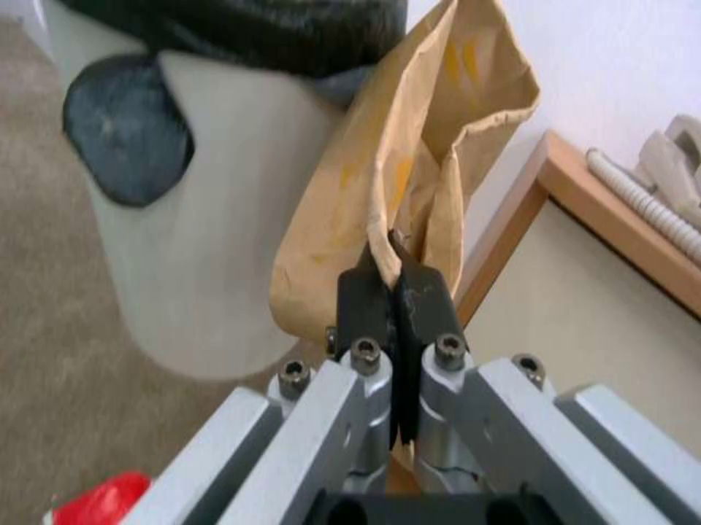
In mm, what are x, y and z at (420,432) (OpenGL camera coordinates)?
(19, -34, -96)

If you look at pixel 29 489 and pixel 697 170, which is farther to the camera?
pixel 29 489

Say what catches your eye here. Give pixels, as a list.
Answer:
- brown paper bag (409, 161)

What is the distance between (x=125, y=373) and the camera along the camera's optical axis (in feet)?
1.624

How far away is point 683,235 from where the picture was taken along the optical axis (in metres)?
0.261

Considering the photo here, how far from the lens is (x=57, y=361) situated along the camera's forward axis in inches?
18.30

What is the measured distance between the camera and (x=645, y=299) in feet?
0.734

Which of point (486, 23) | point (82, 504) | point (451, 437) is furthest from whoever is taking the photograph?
point (82, 504)

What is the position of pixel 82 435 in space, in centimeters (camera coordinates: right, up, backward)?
(-32.4, -15.5, -42.9)

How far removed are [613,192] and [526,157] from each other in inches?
9.86

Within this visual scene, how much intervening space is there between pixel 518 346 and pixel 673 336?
0.300 feet

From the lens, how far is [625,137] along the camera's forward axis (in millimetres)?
491

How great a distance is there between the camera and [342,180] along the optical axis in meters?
0.144

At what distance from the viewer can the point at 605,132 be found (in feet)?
1.638

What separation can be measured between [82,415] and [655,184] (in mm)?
660

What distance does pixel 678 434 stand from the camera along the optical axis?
0.771 feet

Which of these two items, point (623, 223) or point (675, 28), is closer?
point (623, 223)

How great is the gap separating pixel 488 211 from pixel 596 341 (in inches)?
14.21
